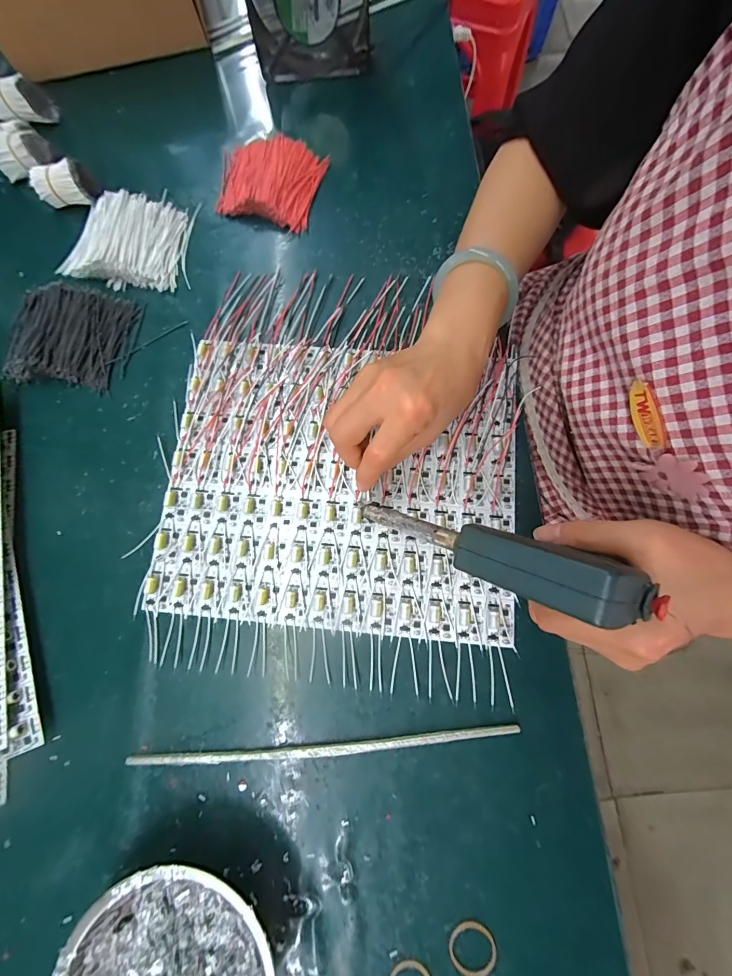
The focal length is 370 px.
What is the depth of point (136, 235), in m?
0.355
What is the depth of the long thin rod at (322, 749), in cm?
26.7
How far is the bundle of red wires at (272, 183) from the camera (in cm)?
37.8
